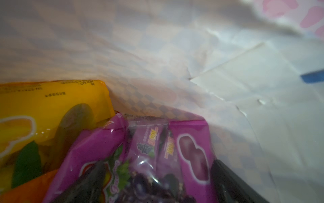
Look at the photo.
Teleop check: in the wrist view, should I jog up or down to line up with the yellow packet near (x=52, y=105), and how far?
up: 3.8 cm
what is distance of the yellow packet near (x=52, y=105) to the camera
10.5 cm
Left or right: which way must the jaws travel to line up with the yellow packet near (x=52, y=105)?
left
